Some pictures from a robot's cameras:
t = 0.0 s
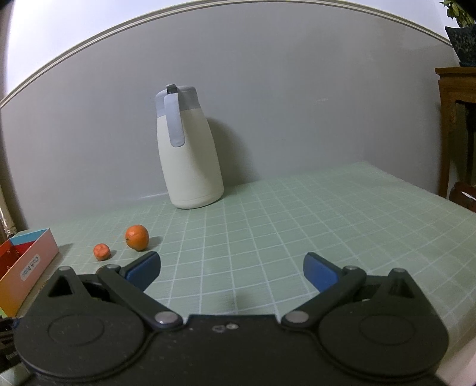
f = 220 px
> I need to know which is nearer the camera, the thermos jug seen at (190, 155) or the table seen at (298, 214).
table
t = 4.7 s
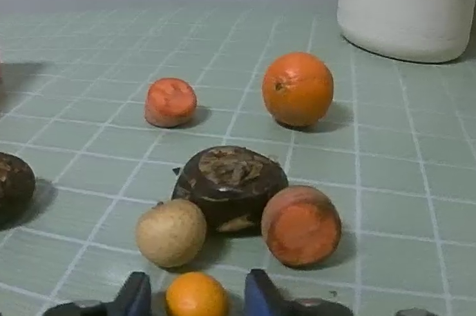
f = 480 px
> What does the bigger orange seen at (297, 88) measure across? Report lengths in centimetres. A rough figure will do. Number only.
4
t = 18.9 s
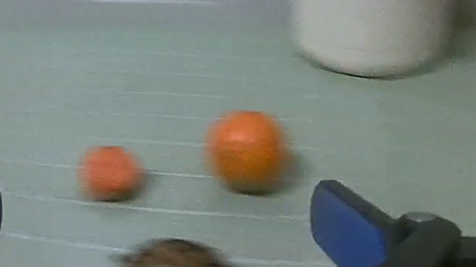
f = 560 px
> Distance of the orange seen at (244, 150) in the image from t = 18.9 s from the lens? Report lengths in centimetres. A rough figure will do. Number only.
27
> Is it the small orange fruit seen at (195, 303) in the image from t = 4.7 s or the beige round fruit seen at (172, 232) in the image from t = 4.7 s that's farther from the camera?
beige round fruit
